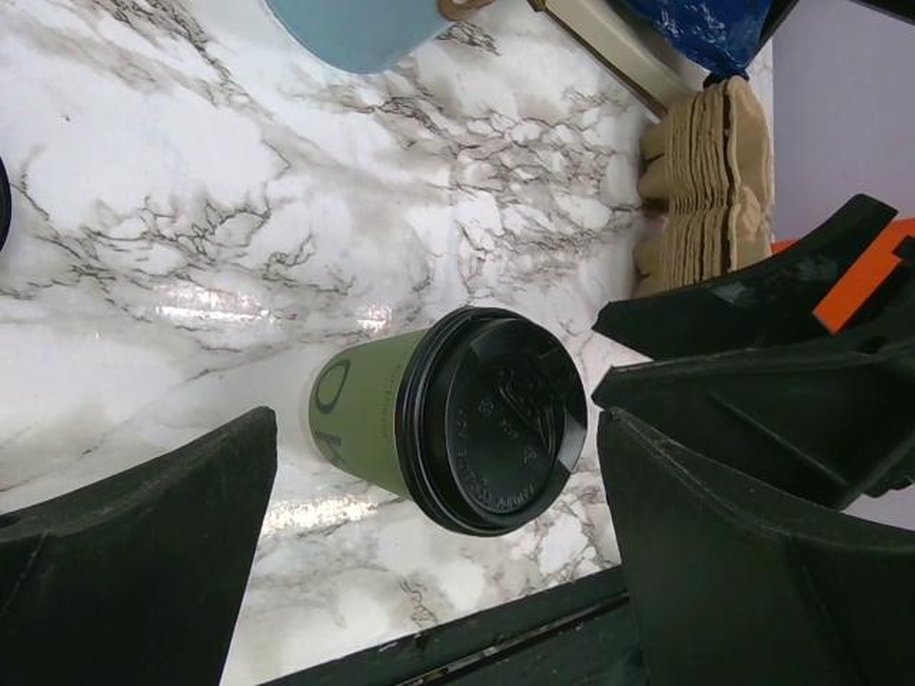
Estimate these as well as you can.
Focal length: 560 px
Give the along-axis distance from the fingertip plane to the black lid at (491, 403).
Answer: Around 3.4 cm
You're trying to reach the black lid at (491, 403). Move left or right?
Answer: Right
